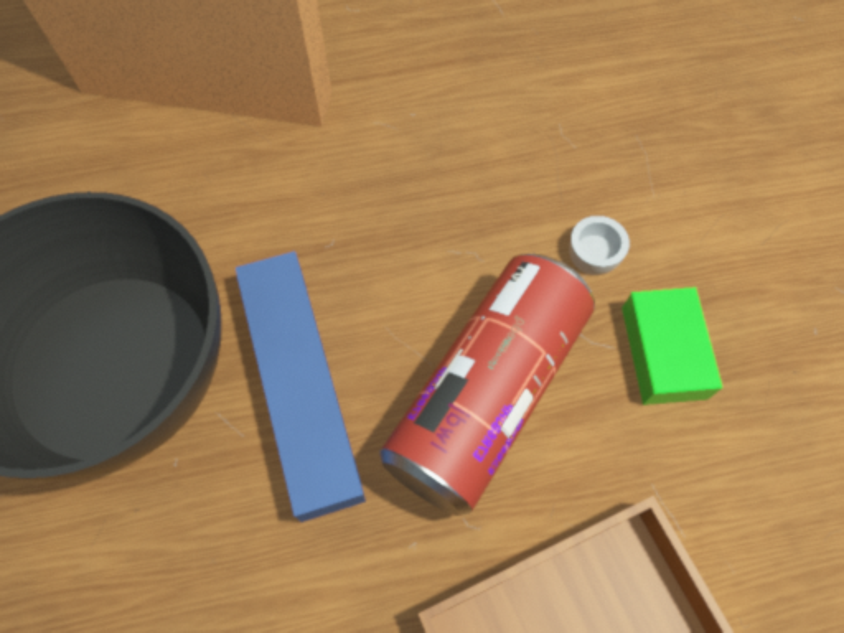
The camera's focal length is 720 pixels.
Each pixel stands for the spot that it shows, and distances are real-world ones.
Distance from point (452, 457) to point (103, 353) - 209 millimetres
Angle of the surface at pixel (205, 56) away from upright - 0 deg
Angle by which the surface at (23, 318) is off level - 66 deg
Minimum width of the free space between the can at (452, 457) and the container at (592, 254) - 27 millimetres
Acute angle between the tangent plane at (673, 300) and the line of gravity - 90 deg
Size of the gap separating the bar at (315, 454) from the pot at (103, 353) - 15 millimetres
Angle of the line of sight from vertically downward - 24 deg
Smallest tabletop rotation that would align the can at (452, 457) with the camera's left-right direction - 57 deg
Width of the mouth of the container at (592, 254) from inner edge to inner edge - 25 millimetres
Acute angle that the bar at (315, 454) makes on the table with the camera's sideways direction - 72 deg
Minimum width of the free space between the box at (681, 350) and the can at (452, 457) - 24 millimetres
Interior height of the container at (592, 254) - 13 millimetres
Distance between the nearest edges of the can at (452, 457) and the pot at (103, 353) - 91 millimetres
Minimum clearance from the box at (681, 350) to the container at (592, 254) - 21 millimetres
